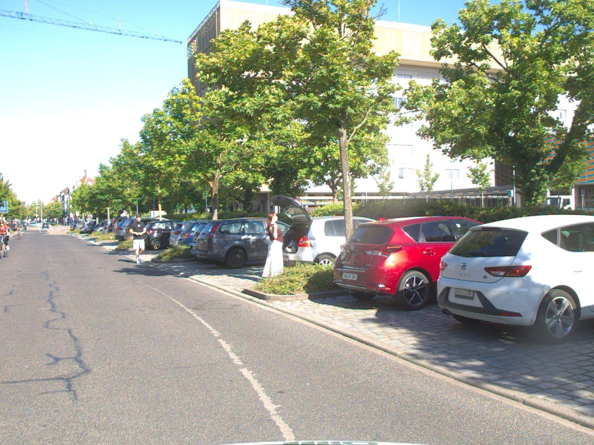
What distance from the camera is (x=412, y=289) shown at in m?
9.78

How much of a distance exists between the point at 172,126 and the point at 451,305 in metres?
17.8

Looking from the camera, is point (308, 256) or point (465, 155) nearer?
point (308, 256)

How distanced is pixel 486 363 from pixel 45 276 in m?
15.1

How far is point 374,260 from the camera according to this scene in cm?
988

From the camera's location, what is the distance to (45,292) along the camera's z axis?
45.3 ft

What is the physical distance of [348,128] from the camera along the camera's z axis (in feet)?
43.5

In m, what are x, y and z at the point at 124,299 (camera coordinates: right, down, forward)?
(-3.52, 1.51, 12.29)

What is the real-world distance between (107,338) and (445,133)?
550 inches

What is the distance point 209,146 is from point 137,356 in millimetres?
16127

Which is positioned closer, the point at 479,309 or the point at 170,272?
the point at 479,309

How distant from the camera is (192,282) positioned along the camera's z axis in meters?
16.0

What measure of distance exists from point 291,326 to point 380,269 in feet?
5.70

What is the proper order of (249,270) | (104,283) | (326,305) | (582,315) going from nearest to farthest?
(582,315) < (326,305) < (104,283) < (249,270)

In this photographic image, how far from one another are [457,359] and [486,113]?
1535 cm

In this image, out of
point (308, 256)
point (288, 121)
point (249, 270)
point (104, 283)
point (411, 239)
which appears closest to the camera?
point (411, 239)

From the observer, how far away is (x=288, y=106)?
499 inches

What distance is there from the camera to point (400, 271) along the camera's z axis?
9.68 meters

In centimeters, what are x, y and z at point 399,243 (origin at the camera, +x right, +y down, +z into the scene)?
(169, 33, 985)

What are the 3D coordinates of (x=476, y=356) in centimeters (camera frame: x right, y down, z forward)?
(207, 148, 692)

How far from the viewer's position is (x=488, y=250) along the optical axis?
7517 mm

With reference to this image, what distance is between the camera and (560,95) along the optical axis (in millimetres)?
20547

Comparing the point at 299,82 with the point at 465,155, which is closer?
the point at 299,82
